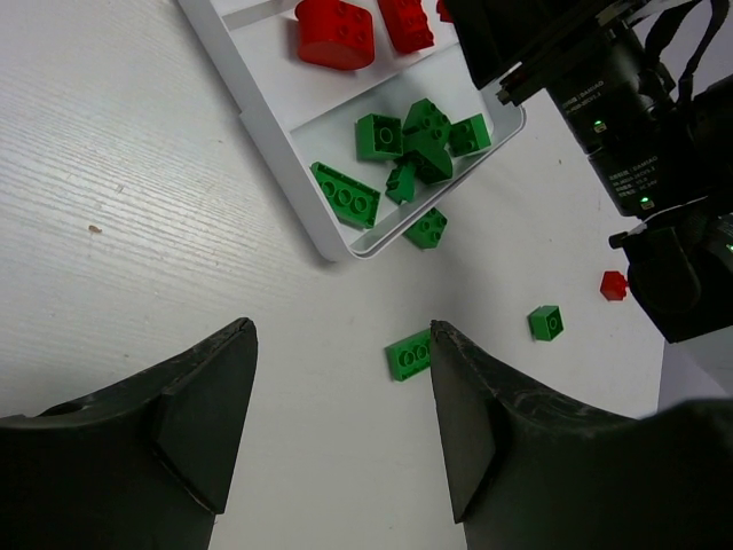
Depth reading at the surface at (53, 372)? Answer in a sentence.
The depth of the surface at (53, 372) is 25.6 centimetres.
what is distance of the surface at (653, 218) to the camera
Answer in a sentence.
Along the camera's viewing axis, the surface at (653, 218) is 28.3 centimetres out.
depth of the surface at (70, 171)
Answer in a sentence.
The scene depth at the surface at (70, 171) is 26.2 centimetres.
